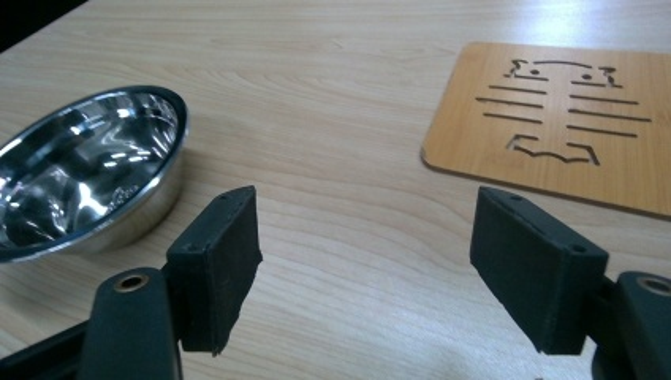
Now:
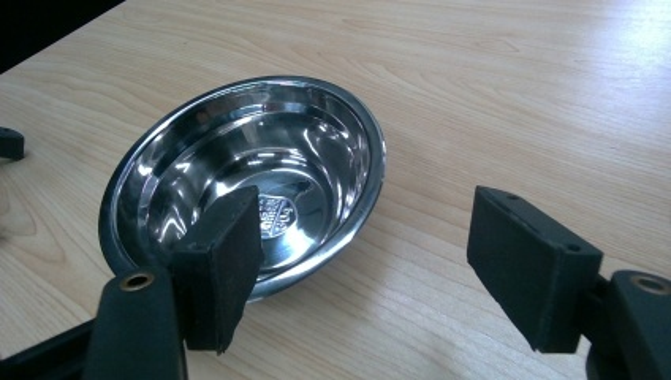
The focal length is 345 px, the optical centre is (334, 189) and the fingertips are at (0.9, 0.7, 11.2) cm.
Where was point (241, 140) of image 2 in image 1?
[96, 146]
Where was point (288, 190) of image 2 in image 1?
[138, 182]
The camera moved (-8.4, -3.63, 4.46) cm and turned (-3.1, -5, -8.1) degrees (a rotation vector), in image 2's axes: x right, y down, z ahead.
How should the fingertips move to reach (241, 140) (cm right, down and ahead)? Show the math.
In image 1: (96, 146)
Lens distortion: small
Without the rotation = (96, 146) rotated by (3.1, 5, 8.1) degrees = (145, 100)
Disparity in x = 145 - 241 = -96 px
Pixels from centre = 145 - 334 = -189 px
Depth = (focal length * move right - pixels from centre * move ahead) / disparity = (345 * (-8.4) - (-189) * 4.46) / (-96) = (-2898 - (-842.94)) / (-96) = -2055.06 / (-96) = 21.4 cm
Right of the camera = (x - centre x) * depth / focal length = (241 - 334) * 21.4 / 345 = -5.8 cm
Down from the camera = (y - centre y) * depth / focal length = (140 - 189) * 21.4 / 345 = -3.0 cm
Offset = (right, down, depth) - fingertips = (-5.8, -3.0, 21.4) - (0.9, 0.7, 11.2) = (-6.7, -3.7, 10.2) cm
Would the fingertips close on that exact spot? no
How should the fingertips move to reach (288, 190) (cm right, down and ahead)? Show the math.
In image 1: (138, 182)
Lens distortion: small
Without the rotation = (138, 182) rotated by (3.1, 5, 8.1) degrees = (179, 140)
Disparity in x = 179 - 288 = -109 px
Pixels from centre = 179 - 334 = -155 px
Depth = (focal length * move right - pixels from centre * move ahead) / disparity = (345 * (-8.4) - (-155) * 4.46) / (-109) = (-2898 - (-691.3)) / (-109) = -2206.7 / (-109) = 20.2 cm
Right of the camera = (x - centre x) * depth / focal length = (288 - 334) * 20.2 / 345 = -2.7 cm
Down from the camera = (y - centre y) * depth / focal length = (190 - 189) * 20.2 / 345 = 0.1 cm
Offset = (right, down, depth) - fingertips = (-2.7, 0.1, 20.2) - (0.9, 0.7, 11.2) = (-3.6, -0.6, 9.0) cm
Would the fingertips close on that exact spot? no
